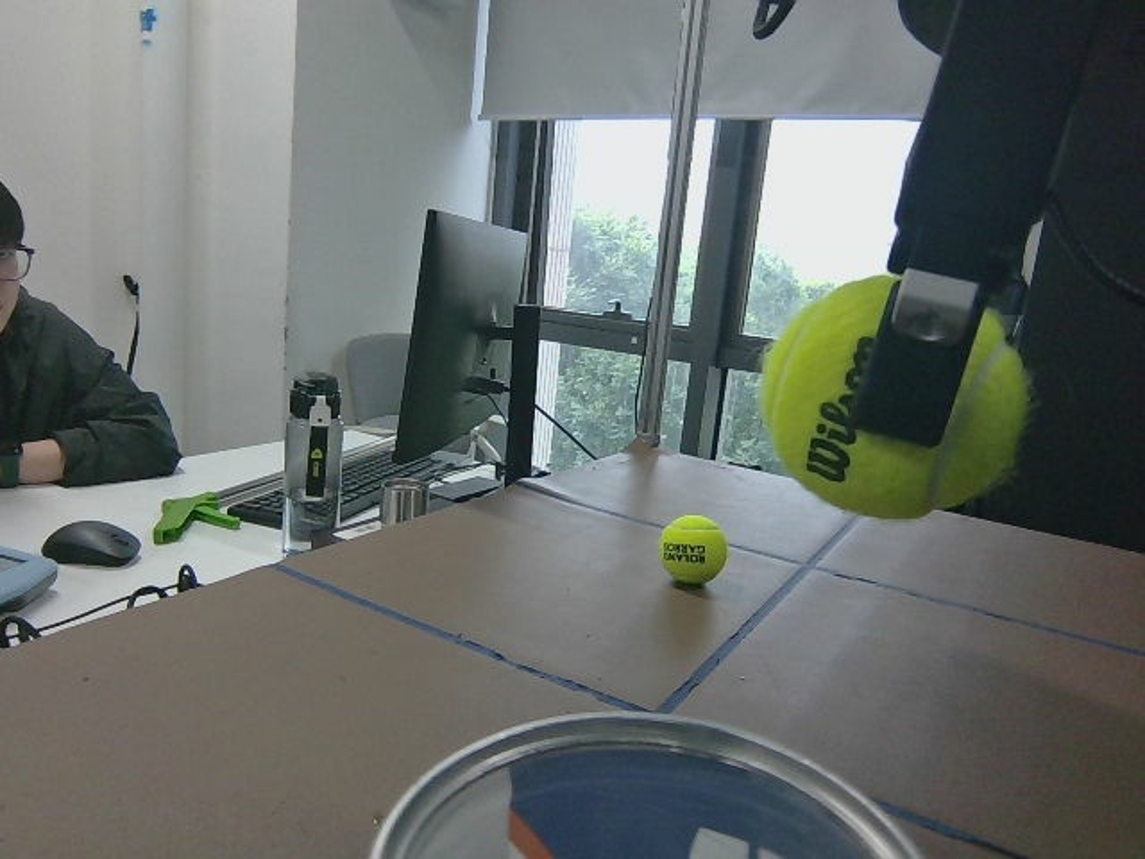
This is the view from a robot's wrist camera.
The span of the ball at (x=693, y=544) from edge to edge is 6.4 cm.
